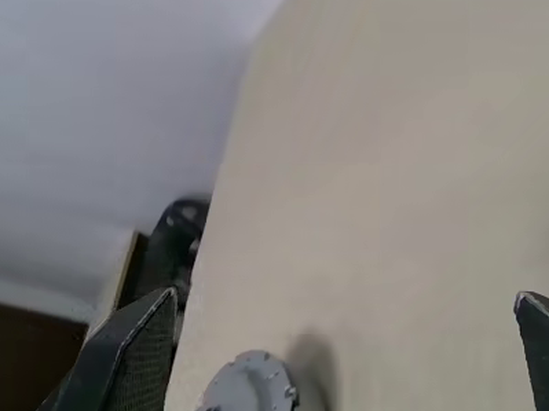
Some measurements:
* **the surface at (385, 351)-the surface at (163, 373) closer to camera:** the surface at (163, 373)
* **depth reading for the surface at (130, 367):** 8 cm
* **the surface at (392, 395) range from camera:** 24 cm
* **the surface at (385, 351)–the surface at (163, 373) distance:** 18 cm
